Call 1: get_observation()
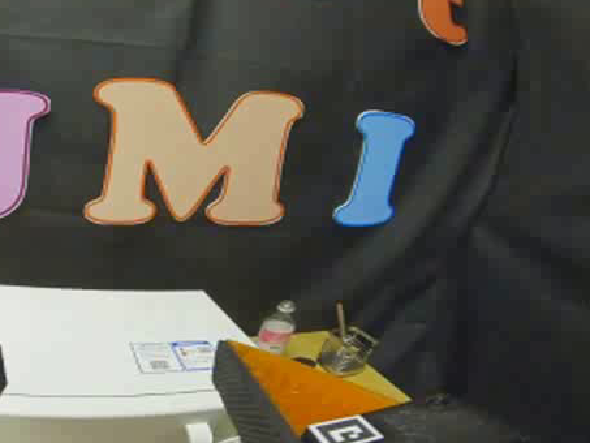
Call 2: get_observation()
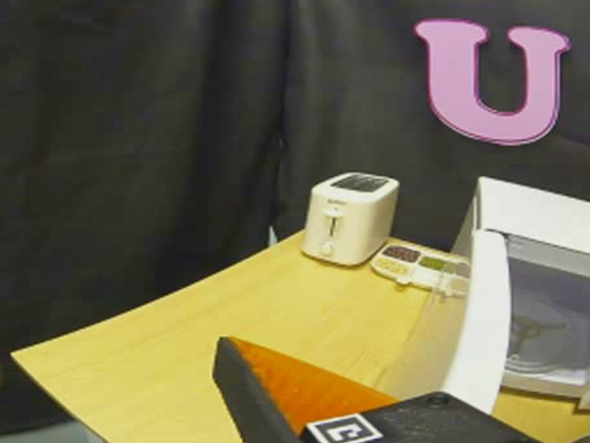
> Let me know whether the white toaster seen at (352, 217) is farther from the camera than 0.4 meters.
yep
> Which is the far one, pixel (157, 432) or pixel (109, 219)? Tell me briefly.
Comparing pixel (109, 219) and pixel (157, 432), the more distant object is pixel (109, 219).
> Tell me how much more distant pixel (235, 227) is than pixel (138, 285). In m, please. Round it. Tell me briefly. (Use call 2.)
How much farther pixel (235, 227) is than pixel (138, 285) from the camera: 0.20 meters.
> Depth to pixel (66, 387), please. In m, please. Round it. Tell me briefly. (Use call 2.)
Pixel (66, 387) is at a depth of 0.34 meters.
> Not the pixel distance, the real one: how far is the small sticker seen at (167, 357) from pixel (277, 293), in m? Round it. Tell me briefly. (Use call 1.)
Pixel (277, 293) lies at a distance from the small sticker seen at (167, 357) of about 0.40 meters.
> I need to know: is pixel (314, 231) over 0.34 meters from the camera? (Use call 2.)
yep
